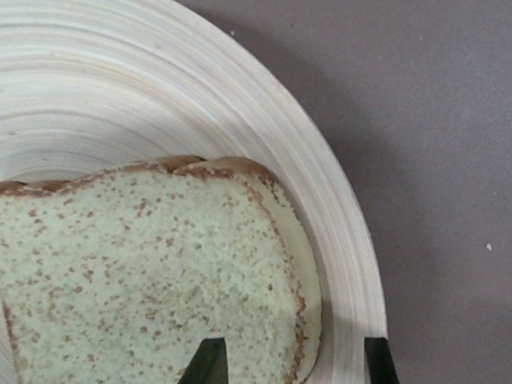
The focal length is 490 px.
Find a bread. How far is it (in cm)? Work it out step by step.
Location: (124, 264)
Endpoints: (5, 314), (315, 268)
Size in pixels = sqrt((315 - 5)^2 + (314 - 268)^2) = 313 px
Real size ≈ 12.7 cm
Depth = focal length * real size / size in pixels = 490 * 12.7 / 313 = 19.9 cm
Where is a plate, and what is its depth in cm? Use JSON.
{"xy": [59, 72], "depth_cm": 20.3}
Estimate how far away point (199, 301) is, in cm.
18.7
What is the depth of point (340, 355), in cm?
19.2
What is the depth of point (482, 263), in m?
0.218
